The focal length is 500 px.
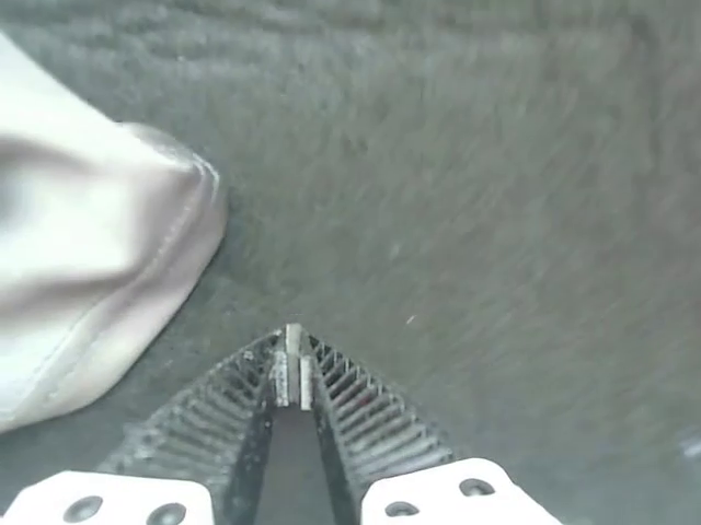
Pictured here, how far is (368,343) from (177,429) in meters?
0.06

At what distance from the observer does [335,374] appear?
107mm

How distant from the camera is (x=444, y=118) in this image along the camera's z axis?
0.14 meters

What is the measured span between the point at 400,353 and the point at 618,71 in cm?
10.0

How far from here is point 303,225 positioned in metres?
0.14

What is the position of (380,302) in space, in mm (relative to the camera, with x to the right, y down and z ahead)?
(12, 13, 138)

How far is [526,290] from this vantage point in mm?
138

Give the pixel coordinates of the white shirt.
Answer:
(89, 275)

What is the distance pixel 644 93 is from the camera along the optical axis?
0.459 feet

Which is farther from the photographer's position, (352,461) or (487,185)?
(487,185)

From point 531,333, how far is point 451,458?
0.217 ft

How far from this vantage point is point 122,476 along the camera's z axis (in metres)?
0.07

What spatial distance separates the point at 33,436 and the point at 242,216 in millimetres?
84

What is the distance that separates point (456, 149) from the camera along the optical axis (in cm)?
14.2

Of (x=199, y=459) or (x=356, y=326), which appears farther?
(x=356, y=326)

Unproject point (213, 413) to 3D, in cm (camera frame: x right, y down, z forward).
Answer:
(-2.3, 3.0, 9.3)

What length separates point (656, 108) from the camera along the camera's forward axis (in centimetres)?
13.9
